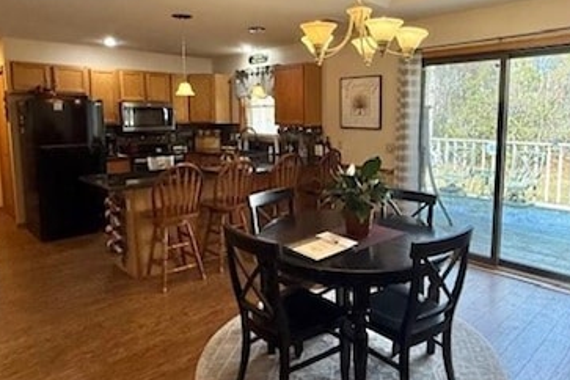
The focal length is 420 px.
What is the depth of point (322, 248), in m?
2.27
